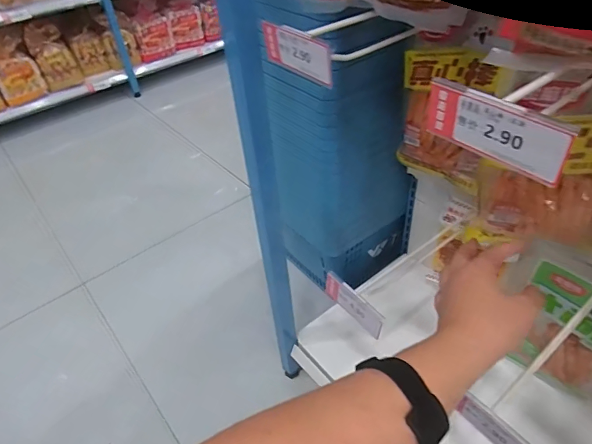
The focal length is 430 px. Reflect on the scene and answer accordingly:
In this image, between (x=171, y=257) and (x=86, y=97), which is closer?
(x=171, y=257)

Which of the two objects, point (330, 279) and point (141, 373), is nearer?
point (330, 279)

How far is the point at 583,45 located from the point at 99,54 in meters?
2.03

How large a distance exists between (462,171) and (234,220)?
0.77m

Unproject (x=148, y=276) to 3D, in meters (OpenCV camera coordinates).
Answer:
(-0.405, 0.150, 1.171)

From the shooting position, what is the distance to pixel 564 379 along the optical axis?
681 mm

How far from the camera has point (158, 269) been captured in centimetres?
118.6

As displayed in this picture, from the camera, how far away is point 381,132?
73.2 centimetres

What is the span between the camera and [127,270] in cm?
118.8

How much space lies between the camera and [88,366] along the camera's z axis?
1.00m

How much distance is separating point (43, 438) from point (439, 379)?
0.94m

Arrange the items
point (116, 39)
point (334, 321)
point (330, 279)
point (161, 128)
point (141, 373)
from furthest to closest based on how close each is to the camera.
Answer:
point (161, 128) > point (116, 39) > point (141, 373) > point (334, 321) > point (330, 279)

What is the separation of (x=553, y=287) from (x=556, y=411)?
0.701 ft

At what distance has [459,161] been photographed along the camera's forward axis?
0.63 metres

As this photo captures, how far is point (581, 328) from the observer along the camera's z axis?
64.1cm

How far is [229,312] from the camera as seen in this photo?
1117mm

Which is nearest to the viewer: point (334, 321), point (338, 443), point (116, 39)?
point (338, 443)

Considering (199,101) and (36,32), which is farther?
(199,101)

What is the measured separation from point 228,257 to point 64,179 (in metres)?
1.14

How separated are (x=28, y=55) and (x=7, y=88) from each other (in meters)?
0.15

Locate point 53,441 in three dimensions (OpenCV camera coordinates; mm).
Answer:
(-517, 468, 913)

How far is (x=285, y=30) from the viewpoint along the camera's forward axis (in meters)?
0.41

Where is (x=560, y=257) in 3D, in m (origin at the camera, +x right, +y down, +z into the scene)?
(0.424, 0.057, 0.687)
